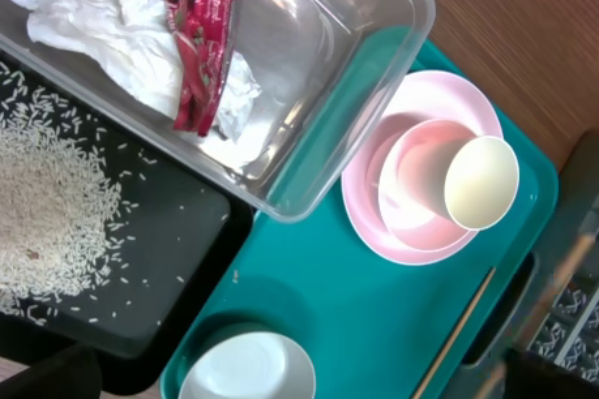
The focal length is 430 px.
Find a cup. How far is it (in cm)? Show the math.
Pixel: (457, 175)
Edges: (403, 156), (516, 194)
Size in the image = sqrt((516 - 403)**2 + (194 - 156)**2) = 119 px
Real size ~ 10.0 cm
Distance from the camera = focal length * real size / size in the image = 430 * 10.0 / 119 = 36.1 cm
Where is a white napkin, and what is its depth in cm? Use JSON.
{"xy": [98, 20], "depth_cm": 27.6}
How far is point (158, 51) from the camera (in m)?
0.292
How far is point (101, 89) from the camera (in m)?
0.308
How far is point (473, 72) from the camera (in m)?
0.429
